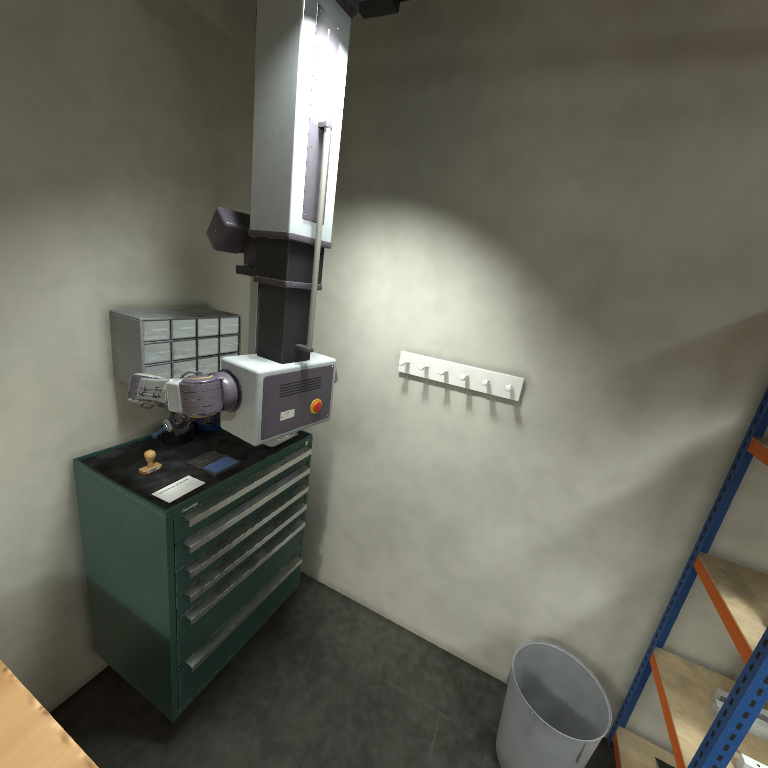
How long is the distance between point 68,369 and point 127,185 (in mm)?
601

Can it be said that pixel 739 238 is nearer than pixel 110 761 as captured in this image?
Yes

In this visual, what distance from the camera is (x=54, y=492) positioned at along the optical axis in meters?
1.145

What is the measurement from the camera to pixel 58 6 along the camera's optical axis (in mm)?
895

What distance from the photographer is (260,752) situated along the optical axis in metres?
1.277

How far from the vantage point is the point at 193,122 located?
1255mm

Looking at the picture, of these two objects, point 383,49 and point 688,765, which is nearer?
point 688,765

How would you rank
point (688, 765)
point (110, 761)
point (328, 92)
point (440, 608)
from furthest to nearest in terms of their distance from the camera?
point (440, 608), point (110, 761), point (688, 765), point (328, 92)

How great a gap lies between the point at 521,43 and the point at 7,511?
2124 mm

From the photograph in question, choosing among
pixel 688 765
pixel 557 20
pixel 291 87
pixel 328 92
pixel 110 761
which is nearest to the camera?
pixel 291 87

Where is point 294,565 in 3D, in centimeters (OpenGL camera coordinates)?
(-41.5, -84.2, -165.9)

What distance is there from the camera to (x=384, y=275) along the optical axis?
1492 millimetres

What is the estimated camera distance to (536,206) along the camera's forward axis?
1.211 m

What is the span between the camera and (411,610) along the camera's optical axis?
69.85 inches

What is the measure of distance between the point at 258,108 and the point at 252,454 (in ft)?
3.538

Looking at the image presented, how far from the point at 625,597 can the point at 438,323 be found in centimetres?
124.5

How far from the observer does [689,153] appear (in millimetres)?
1024

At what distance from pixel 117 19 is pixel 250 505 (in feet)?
4.936

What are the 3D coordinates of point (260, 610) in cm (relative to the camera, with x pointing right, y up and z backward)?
(-53.5, -98.1, -155.0)

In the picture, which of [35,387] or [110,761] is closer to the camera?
[35,387]

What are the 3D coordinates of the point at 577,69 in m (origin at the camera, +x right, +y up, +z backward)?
(0.592, 0.962, -1.094)

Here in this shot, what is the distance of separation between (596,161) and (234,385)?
1275 mm

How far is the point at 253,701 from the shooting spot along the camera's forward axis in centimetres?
142.2
